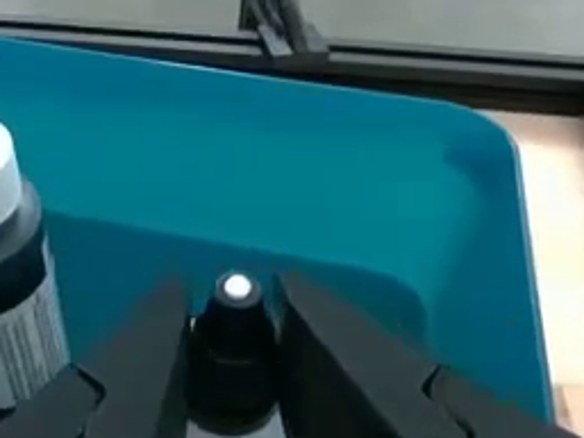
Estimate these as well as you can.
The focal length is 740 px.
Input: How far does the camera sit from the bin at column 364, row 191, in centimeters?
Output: It's roughly 24.7 cm from the lens.
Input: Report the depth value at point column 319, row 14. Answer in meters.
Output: I'd estimate 2.034 m.
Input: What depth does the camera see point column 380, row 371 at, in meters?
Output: Looks like 0.076 m.
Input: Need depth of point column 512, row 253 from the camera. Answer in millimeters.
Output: The depth is 195 mm.
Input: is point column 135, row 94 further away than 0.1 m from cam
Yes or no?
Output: Yes.
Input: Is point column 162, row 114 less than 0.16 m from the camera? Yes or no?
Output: No.
